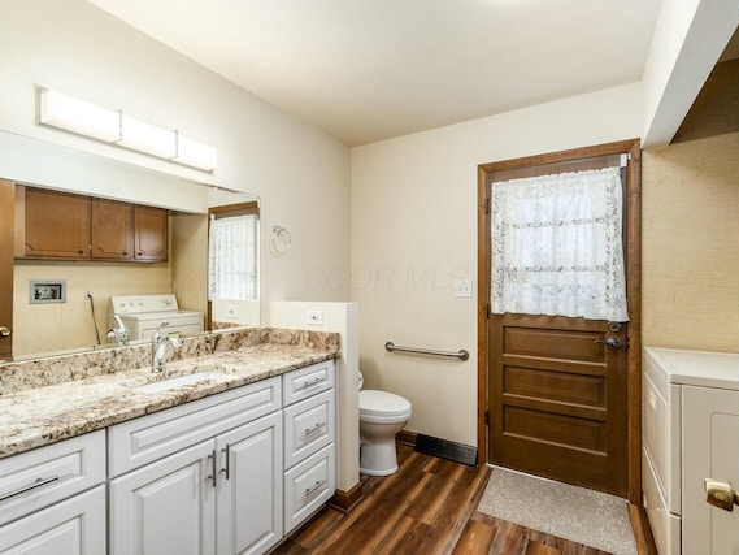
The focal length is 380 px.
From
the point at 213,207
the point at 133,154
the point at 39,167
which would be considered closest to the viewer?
the point at 39,167

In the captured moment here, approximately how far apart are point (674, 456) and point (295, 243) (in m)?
2.31

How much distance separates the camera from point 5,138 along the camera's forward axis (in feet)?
4.71

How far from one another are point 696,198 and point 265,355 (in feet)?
7.98

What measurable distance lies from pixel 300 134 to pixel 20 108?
5.04 feet

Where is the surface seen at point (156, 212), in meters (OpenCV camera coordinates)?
(-1.04, -0.32, 1.91)

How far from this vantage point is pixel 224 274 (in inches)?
87.2

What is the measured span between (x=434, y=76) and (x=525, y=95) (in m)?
0.62

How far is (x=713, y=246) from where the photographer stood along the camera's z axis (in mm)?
1886

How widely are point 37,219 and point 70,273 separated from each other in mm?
237

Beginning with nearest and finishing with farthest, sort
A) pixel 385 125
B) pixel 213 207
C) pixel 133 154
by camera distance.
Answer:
pixel 133 154 < pixel 213 207 < pixel 385 125

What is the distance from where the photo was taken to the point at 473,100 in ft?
7.82

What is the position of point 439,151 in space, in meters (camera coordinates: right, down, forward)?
(0.52, -0.93, 2.79)

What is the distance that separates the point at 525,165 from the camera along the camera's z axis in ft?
8.04

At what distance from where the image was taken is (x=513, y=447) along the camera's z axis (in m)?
2.49

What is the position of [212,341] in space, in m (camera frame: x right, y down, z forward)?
(-0.86, 0.35, 2.12)

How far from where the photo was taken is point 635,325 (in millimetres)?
2086

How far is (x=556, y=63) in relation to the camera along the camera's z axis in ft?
6.46

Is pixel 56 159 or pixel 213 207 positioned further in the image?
pixel 213 207

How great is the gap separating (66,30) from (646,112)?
275cm

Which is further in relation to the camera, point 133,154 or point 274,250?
point 274,250

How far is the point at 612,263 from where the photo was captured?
2.14 meters
